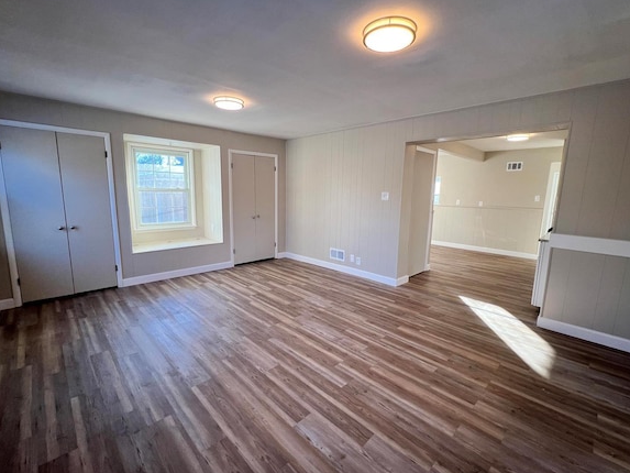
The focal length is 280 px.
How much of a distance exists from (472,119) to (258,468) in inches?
155

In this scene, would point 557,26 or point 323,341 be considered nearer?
point 557,26

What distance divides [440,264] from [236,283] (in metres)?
4.07

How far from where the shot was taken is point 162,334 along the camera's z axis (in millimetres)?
2921

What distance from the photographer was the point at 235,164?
5326mm

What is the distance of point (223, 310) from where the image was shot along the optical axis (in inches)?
138

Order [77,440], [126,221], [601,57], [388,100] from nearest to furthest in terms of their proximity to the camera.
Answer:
[77,440]
[601,57]
[388,100]
[126,221]

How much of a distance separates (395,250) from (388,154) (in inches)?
58.3

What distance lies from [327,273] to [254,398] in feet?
10.5

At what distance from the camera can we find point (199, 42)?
2084mm

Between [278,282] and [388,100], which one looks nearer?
[388,100]

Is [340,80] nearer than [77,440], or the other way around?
[77,440]

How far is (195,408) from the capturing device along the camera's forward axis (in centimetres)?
194

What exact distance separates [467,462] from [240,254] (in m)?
4.79

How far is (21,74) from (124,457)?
344cm

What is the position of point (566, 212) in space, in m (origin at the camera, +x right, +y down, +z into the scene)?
(2.62, -0.25, 2.86)

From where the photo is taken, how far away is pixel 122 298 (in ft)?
12.7

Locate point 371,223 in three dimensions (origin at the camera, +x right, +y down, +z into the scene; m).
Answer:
(0.94, -0.21, 4.67)

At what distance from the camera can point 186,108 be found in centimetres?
378

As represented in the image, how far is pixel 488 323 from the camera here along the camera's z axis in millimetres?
3179

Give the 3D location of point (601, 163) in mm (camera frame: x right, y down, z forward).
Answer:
(2757, -702, 2631)

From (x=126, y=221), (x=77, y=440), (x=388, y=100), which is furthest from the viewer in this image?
(x=126, y=221)

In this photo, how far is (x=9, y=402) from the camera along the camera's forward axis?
2.00 m
